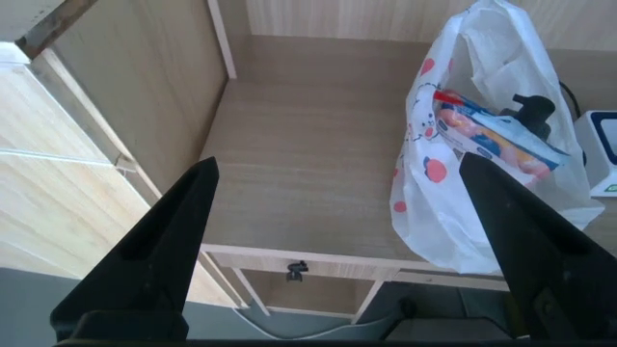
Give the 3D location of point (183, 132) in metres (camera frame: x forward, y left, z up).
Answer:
(0.482, 0.186, 0.075)

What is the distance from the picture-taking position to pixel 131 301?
0.074 meters

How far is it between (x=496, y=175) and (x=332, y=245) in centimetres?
32.6

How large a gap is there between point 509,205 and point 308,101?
0.500m

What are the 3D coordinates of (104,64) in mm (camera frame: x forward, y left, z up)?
(315, 200, 117)

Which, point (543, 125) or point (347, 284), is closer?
point (543, 125)

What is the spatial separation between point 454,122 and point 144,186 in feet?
1.273

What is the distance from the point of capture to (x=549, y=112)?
1.255 feet

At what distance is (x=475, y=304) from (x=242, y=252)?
3.101 ft

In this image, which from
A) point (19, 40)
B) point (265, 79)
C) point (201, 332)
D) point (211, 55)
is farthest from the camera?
point (201, 332)

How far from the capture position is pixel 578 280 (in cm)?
7.5

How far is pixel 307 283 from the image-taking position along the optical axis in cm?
99.5

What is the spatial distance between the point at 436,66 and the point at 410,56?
0.984 ft

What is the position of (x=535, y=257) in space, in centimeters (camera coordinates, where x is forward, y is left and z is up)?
(8.9, -6.3, -2.1)

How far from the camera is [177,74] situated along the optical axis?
0.446m

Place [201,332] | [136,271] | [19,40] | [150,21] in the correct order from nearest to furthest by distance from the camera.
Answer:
1. [136,271]
2. [19,40]
3. [150,21]
4. [201,332]

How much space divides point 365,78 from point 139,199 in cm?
44.0

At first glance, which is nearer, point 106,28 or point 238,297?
point 106,28

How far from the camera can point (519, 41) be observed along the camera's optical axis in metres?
0.436

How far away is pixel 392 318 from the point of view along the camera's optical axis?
1043 mm

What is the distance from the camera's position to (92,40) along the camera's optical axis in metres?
0.296

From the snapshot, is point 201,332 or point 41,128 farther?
point 201,332

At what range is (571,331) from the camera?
0.077 metres
